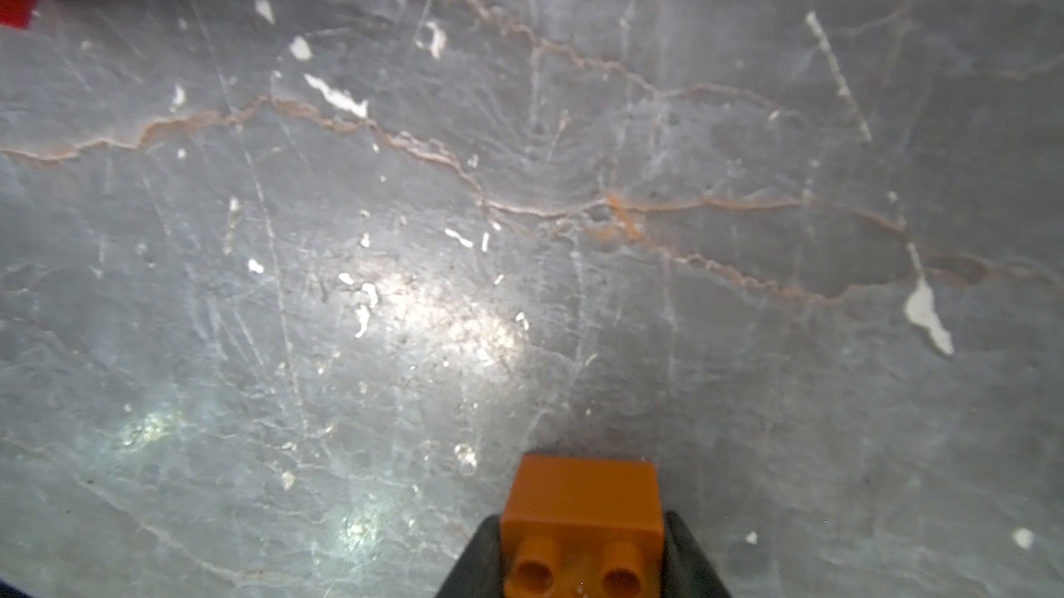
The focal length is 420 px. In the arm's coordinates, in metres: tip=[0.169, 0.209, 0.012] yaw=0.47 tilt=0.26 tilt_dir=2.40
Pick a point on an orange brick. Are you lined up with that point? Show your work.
Orange brick: pixel (580, 499)
Spot straight below the gripper: (583, 534)
Error right in the image ≈ -0.001 m
Error up in the image ≈ 0.014 m
Image right, in the arm's axes = (cos(yaw), sin(yaw)) = (cos(0.47), sin(0.47)) = (0.892, 0.453)
Image up, in the arm's axes = (-sin(yaw), cos(yaw)) = (-0.453, 0.892)
Move = error right × image right + error up × image up = -0.001 × (0.892, 0.453) + 0.014 × (-0.453, 0.892) = (-0.007, 0.012) m
Target = tip + move = (0.169, 0.209) + (-0.007, 0.012) = (0.162, 0.221) m
Length of the move = √((-0.007)² + 0.012²) = 0.014 m
Lined up (within 0.02 m)? 0.014 < 0.02, so yes
